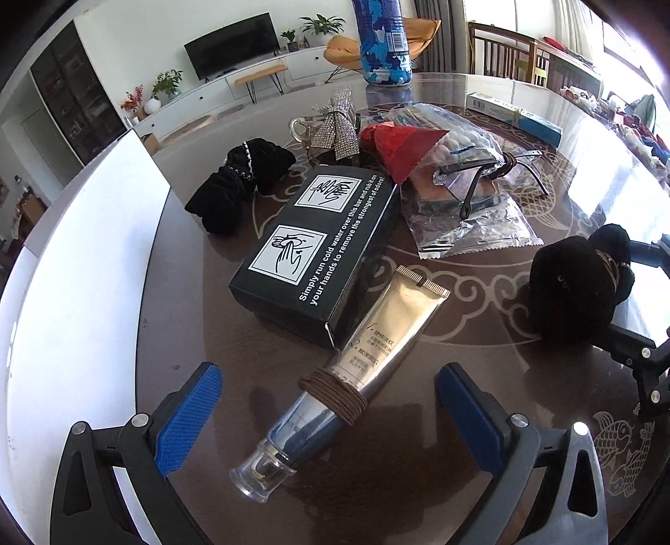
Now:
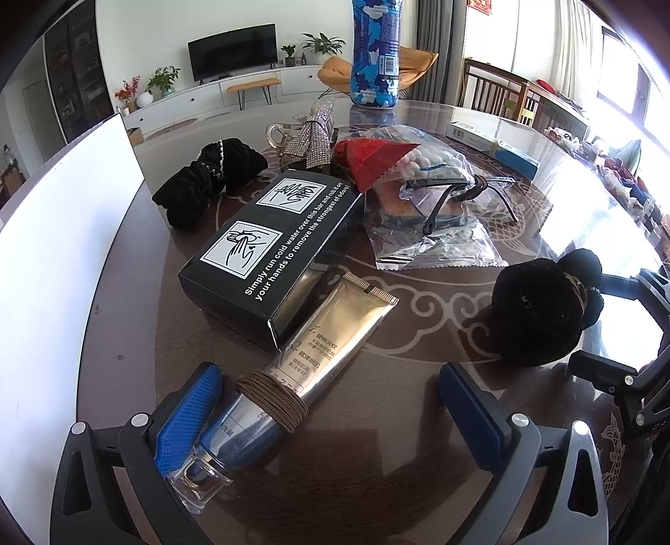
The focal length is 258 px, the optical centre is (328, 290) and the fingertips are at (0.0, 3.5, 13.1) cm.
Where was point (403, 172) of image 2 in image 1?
[434, 157]
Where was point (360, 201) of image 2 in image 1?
[397, 191]
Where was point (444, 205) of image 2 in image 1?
[477, 186]
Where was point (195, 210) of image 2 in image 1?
[231, 214]
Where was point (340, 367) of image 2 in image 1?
[396, 361]
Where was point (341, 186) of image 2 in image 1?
[375, 178]
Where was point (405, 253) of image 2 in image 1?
[445, 239]
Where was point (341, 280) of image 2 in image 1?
[391, 274]
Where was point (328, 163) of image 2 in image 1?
[357, 153]
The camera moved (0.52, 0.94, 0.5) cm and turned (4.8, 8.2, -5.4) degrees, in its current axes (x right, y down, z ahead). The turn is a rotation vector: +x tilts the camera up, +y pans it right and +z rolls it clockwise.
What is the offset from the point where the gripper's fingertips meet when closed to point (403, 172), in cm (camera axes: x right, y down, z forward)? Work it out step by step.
In image 1: (434, 157)
Lens distortion: too large to triangulate
Depth ≈ 15.1 cm
Right of the camera ≈ 4.9 cm
Down from the camera ≈ -7.7 cm
Offset = (right, down, depth) - fingertips = (4.9, -7.7, 15.1) - (0.0, 3.5, 13.1) = (4.9, -11.2, 2.0) cm
Would the fingertips close on that exact spot? no
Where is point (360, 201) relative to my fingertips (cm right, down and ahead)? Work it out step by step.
In image 1: (397, 191)
Lens distortion: too large to triangulate
Depth ≈ 14.4 cm
Right of the camera ≈ 1.9 cm
Down from the camera ≈ -5.3 cm
Offset = (right, down, depth) - fingertips = (1.9, -5.3, 14.4) - (0.0, 3.5, 13.1) = (1.9, -8.8, 1.3) cm
Would the fingertips close on that exact spot? no
